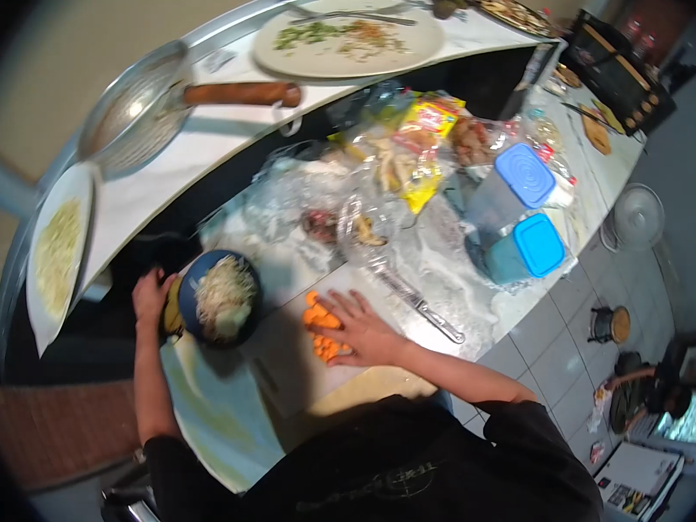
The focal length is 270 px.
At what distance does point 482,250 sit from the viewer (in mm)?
518

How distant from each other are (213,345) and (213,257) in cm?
18.6

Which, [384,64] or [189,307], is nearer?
[384,64]

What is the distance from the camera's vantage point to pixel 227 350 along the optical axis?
1.600 ft

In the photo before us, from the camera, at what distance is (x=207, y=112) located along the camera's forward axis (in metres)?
0.246

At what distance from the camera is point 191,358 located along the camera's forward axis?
494mm

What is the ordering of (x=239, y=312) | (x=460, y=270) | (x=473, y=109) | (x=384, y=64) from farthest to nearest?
(x=473, y=109), (x=460, y=270), (x=239, y=312), (x=384, y=64)

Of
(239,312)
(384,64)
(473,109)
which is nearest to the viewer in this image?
(384,64)

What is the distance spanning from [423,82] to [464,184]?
1.092 ft

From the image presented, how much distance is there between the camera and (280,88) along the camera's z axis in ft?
0.519

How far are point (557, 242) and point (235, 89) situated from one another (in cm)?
49.9

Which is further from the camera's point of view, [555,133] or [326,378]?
[555,133]

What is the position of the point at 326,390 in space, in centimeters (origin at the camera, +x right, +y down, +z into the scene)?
(-4.3, 24.2, 46.2)

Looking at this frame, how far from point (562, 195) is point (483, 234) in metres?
0.251

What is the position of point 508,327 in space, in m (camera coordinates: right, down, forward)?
(0.333, 0.142, 0.478)

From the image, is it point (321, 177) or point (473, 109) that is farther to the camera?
point (473, 109)

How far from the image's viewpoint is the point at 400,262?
0.521m

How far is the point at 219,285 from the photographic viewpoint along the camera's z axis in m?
0.490

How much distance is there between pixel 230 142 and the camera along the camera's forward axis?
231mm

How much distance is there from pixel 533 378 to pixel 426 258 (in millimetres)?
1353

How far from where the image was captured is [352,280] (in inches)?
20.09

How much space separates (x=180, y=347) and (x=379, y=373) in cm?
44.0

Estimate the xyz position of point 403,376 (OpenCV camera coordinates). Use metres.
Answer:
(0.104, 0.223, 0.474)
